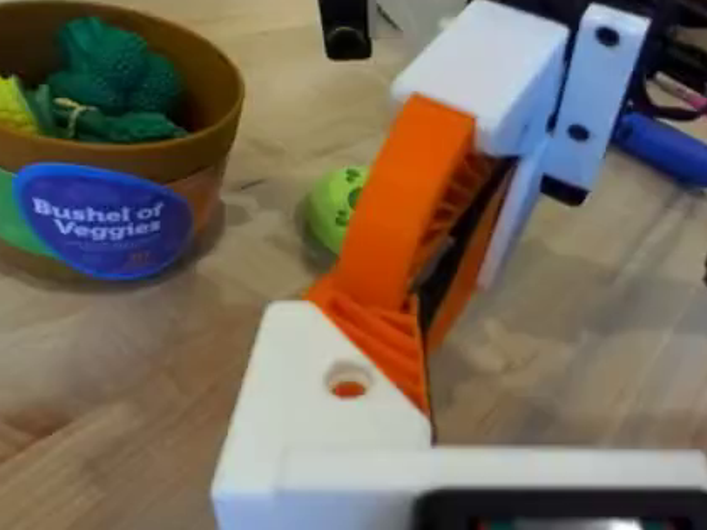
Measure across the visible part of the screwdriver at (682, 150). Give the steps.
Physical size ~ 4.4 cm
Endpoints: (670, 176), (690, 137)
Size in pixels = sqrt((690 - 670)**2 + (176 - 137)**2) = 44 px
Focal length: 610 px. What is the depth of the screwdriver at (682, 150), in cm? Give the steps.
Depth = focal length * physical size / size in pixels = 610 * 4.4 / 44 = 61.0 cm
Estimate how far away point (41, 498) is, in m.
0.237
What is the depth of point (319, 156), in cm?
47.9
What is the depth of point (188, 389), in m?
0.293
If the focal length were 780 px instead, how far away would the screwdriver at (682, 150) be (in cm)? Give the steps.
Depth = focal length * physical size / size in pixels = 780 * 4.4 / 44 = 78.0 cm
